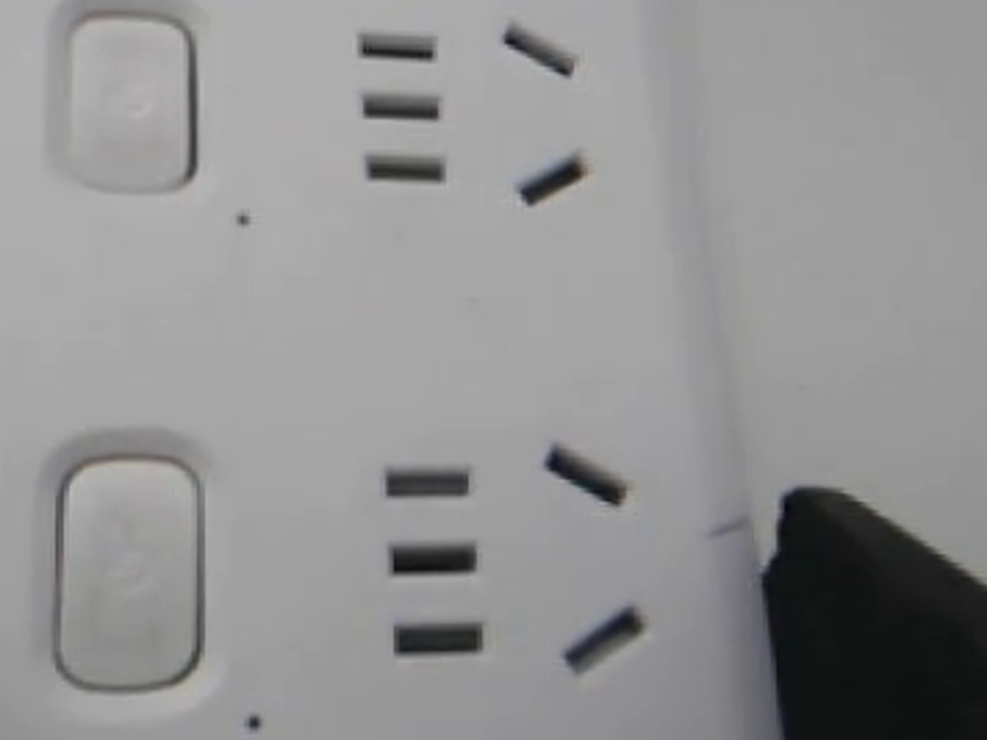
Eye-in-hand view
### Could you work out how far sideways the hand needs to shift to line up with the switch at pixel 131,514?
left: 1.8 cm

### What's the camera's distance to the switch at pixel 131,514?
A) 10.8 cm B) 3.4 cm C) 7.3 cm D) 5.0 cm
A) 10.8 cm

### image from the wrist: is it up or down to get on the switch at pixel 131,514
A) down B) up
B) up

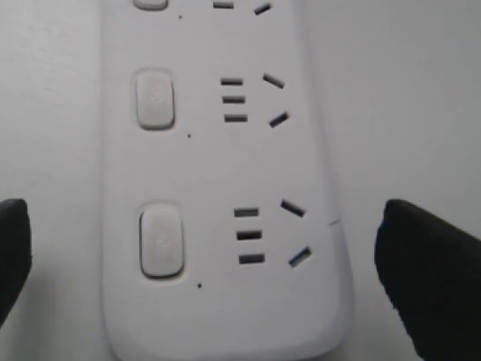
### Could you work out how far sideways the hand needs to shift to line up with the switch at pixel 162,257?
left: 1.3 cm

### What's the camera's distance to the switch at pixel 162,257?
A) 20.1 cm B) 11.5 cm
B) 11.5 cm

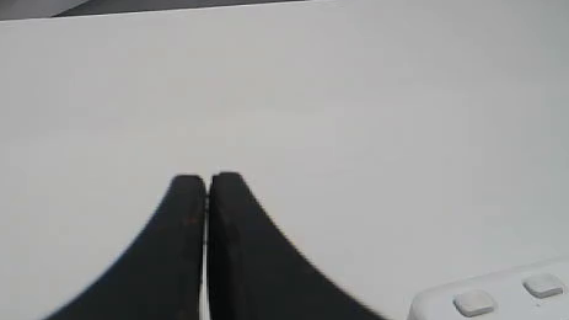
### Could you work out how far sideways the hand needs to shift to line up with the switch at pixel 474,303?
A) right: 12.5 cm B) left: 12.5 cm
A) right: 12.5 cm

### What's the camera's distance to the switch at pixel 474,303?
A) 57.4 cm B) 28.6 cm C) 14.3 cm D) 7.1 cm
B) 28.6 cm

